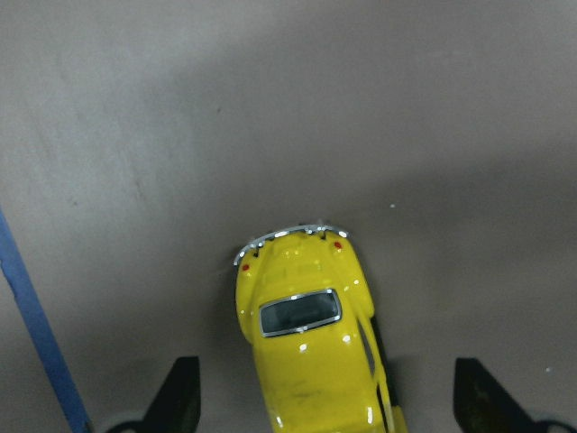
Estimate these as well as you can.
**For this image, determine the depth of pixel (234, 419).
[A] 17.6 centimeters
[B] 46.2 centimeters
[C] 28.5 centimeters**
[A] 17.6 centimeters

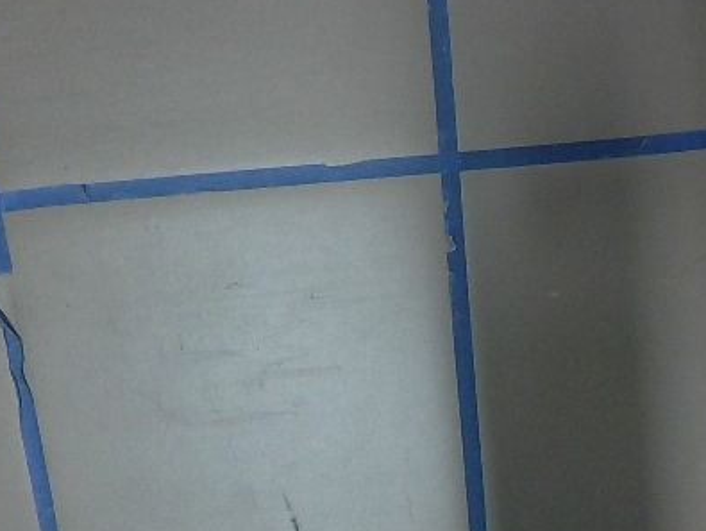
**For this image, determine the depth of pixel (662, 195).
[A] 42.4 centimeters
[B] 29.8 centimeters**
[A] 42.4 centimeters

